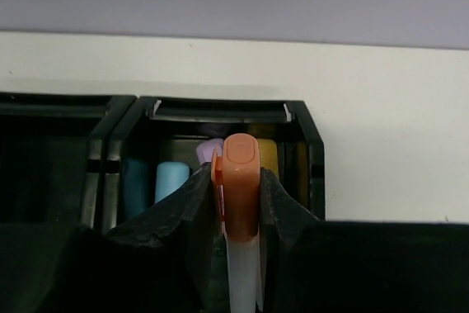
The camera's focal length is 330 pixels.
Relative to my fingertips, how far to the side is the black divided plastic tray located at <226, 111>, in m? A rough figure will do.

Left by 0.01 m

How far does the hand need to go straight ahead to be even with the black divided plastic tray located at <226, 111>, in m? A rough figure will do.

0.07 m

